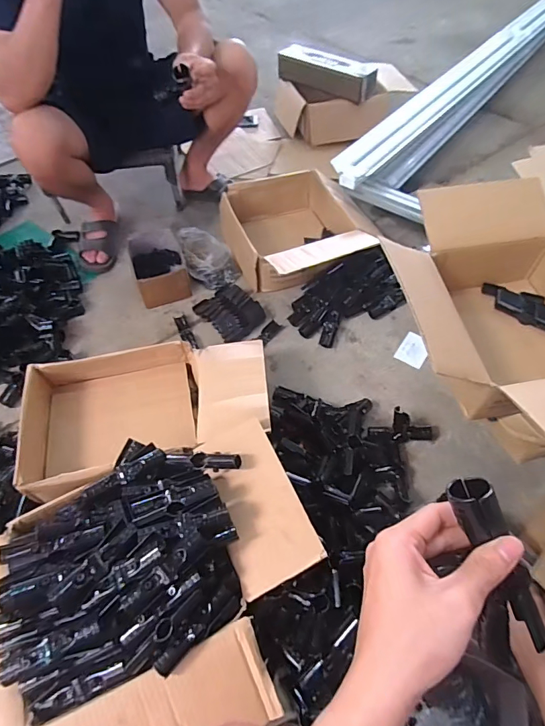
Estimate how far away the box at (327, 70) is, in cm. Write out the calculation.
Endpoints: (277, 61), (375, 87)
Physical size ≈ 38.0 cm
Size in pixels = √((375 - 277)² + (87 - 61)²) = 101 px
Focal length ≈ 420 px
Distance = focal length · physical size / size in pixels = 420 · 38.0 / 101 = 158.0 cm
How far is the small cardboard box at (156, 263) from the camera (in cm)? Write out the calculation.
Endpoints: (146, 230), (169, 304)
Physical size ≈ 21.9 cm
Size in pixels = √((169 - 146)² + (304 - 230)²) = 77 px
Distance = focal length · physical size / size in pixels = 420 · 21.9 / 77 = 119.5 cm
